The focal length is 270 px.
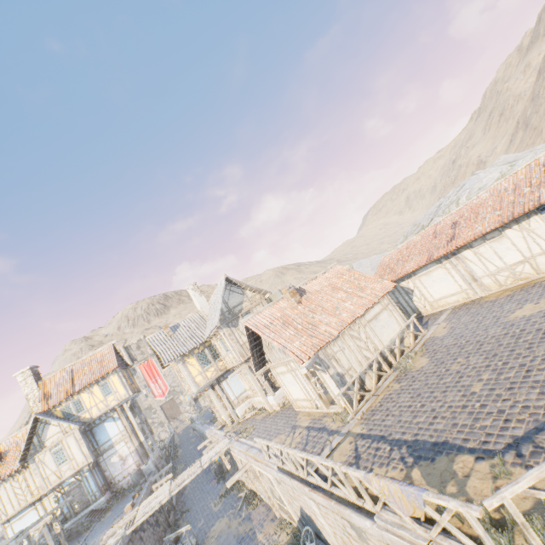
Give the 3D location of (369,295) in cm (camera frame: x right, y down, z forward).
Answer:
(525, 127, 1479)

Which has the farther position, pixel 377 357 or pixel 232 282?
pixel 232 282

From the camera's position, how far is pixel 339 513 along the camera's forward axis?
7473mm

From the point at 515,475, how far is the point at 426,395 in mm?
4296

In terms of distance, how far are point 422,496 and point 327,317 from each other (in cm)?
918

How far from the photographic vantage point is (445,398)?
869cm

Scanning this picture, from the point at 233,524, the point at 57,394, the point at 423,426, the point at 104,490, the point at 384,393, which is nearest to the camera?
the point at 423,426

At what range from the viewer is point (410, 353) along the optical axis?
12812mm

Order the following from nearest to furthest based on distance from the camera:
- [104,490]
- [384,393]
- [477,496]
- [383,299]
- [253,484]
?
1. [477,496]
2. [384,393]
3. [383,299]
4. [253,484]
5. [104,490]

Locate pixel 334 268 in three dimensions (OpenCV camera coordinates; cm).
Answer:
(405, -25, 1786)

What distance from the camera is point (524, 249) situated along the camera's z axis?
1237 cm

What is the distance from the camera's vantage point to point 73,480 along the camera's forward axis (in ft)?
75.9

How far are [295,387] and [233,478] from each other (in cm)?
535

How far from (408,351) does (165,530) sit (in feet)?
69.5

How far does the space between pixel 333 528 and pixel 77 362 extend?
95.0ft

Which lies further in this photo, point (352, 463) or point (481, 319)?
point (481, 319)

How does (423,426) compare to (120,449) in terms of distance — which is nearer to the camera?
(423,426)

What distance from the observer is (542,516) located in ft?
14.6

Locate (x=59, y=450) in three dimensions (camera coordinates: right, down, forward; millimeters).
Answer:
(-18323, 15324, 23406)

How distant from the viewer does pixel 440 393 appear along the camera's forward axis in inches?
358

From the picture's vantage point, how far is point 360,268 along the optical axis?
40.8 metres

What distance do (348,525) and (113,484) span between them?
26.0 meters

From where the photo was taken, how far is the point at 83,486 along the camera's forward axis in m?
23.0
